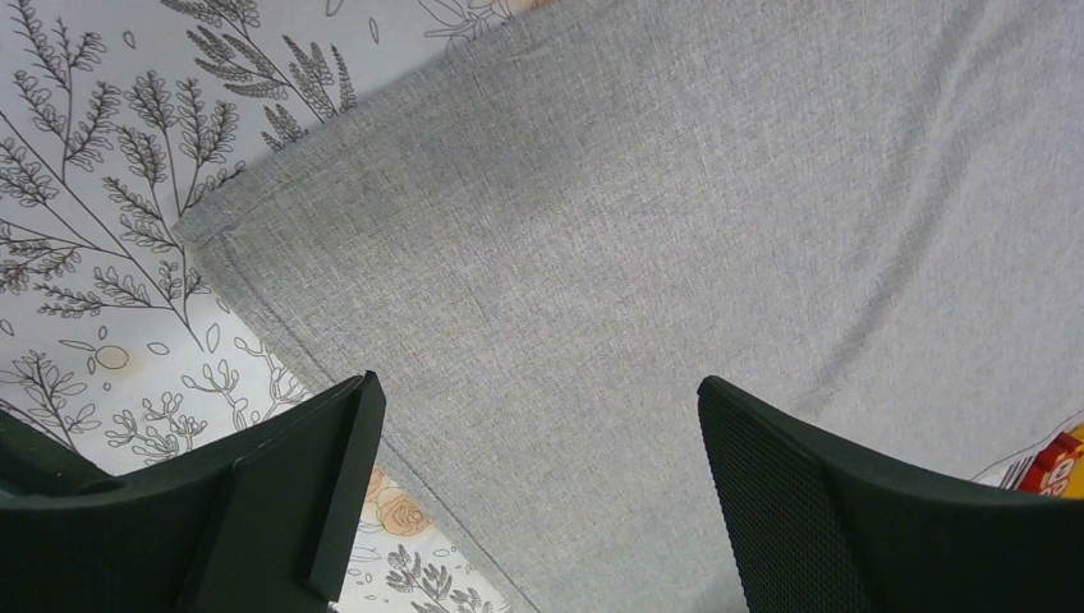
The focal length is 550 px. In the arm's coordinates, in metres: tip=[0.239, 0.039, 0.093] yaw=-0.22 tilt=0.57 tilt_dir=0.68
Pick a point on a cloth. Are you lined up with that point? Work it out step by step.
Cloth: at (683, 190)
Spot straight below the gripper: (460, 277)
Offset right in the picture ≈ 0.100 m
Offset up in the picture ≈ 0.028 m
Picture right, in the arm's axes = (cos(yaw), sin(yaw)) = (cos(-0.22), sin(-0.22)) = (0.976, -0.218)
Picture up, in the arm's axes = (-sin(yaw), cos(yaw)) = (0.218, 0.976)
Move = offset right × picture right + offset up × picture up = 0.100 × (0.976, -0.218) + 0.028 × (0.218, 0.976) = (0.104, 0.006) m
Goal = tip + move = (0.239, 0.039) + (0.104, 0.006) = (0.343, 0.045) m
Distance to move = √(0.104² + 0.006²) = 0.104 m
Lined up (within 0.02 m)? 0.104 ≥ 0.02, so no
